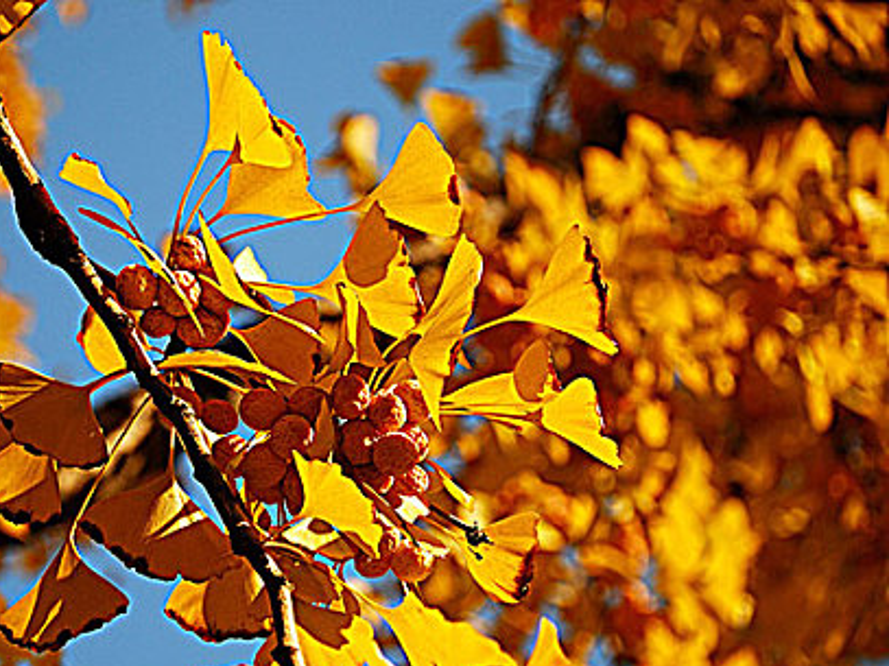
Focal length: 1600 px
Width-wise, the fan-shaped leaf @ (160, 531) comes in at 6 centimeters.
At full length, the yellow ginkgo leaf @ (446, 322) measures close to 8 centimeters.
For the cluster of ginkgo fruit @ (180, 302), the width is 5 centimeters.
